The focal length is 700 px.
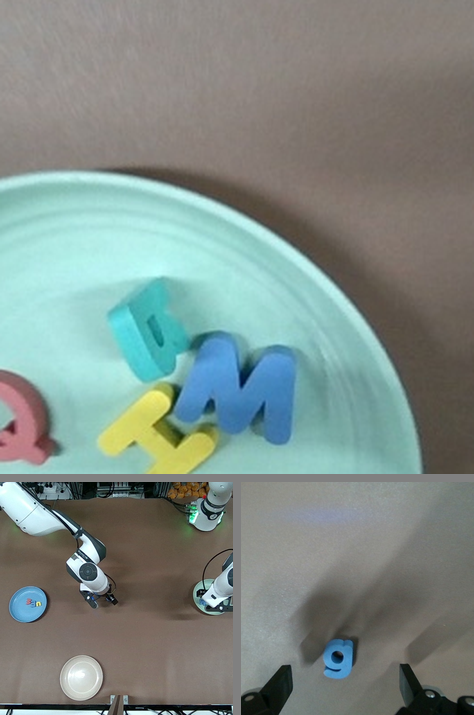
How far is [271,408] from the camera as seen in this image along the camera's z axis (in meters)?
0.218

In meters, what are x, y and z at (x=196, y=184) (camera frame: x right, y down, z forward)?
(-0.013, -0.016, 0.218)

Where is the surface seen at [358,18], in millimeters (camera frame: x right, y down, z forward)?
(34, -60, 201)

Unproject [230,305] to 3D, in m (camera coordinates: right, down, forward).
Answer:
(-0.002, 0.022, 0.219)

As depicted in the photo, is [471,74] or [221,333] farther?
[221,333]

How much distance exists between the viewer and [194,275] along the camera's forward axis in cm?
21.9

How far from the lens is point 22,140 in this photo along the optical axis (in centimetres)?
22.2

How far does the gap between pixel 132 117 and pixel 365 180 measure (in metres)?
0.073

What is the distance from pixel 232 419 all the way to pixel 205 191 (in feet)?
0.240

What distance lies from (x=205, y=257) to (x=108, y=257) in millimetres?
32

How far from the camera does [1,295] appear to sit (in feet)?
0.754

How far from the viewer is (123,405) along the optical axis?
0.234m

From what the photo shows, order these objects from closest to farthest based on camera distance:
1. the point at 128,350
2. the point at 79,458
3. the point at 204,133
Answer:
the point at 128,350 < the point at 204,133 < the point at 79,458

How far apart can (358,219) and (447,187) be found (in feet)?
0.090

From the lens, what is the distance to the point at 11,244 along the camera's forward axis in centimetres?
22.3

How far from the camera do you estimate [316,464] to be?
0.746 feet

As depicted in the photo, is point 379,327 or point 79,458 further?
point 79,458

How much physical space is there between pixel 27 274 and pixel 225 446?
8.8 cm

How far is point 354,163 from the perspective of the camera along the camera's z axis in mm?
210

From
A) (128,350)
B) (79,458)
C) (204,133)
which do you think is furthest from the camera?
(79,458)

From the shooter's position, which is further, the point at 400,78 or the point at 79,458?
the point at 79,458

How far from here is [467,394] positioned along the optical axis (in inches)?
8.68
